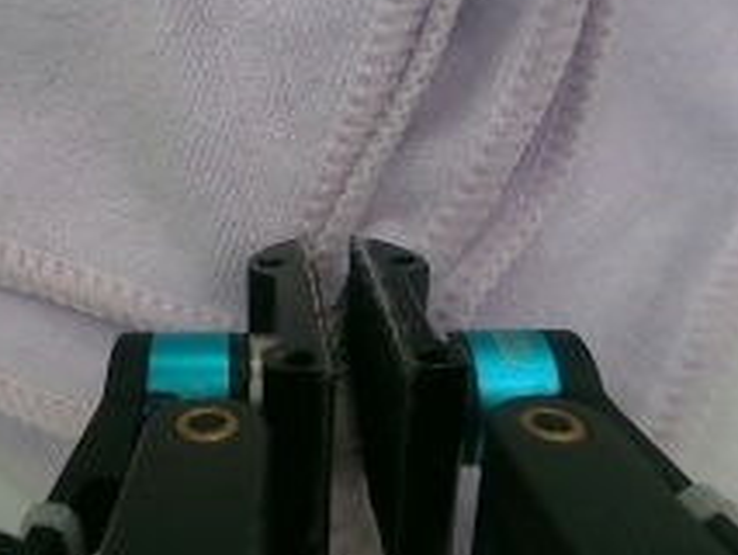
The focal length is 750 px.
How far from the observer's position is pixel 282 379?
3.11 inches

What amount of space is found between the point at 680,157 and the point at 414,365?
90 mm

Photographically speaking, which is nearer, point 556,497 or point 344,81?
point 556,497

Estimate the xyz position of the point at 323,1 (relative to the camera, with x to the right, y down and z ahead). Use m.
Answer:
(-0.008, -0.049, 0.133)

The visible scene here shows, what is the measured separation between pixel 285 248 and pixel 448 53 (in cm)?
4.7

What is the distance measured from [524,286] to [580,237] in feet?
0.072

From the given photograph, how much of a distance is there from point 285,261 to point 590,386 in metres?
0.045

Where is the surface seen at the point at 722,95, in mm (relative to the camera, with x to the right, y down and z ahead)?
(65, -34, 152)

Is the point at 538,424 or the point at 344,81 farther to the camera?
the point at 344,81

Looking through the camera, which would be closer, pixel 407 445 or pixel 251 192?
pixel 407 445

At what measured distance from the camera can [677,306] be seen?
5.18 inches

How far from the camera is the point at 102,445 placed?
7.2cm

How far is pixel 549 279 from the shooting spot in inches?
4.93

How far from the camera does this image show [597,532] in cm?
6.1

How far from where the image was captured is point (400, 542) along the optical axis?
3.23 inches

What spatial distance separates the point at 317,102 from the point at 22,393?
7.0 centimetres

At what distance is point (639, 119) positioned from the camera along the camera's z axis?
0.150m

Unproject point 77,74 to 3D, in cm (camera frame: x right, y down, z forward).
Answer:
(-5.8, -4.0, 14.3)

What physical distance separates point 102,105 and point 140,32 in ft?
0.052

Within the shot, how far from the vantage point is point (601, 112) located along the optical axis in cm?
14.9

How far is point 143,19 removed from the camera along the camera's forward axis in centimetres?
14.0
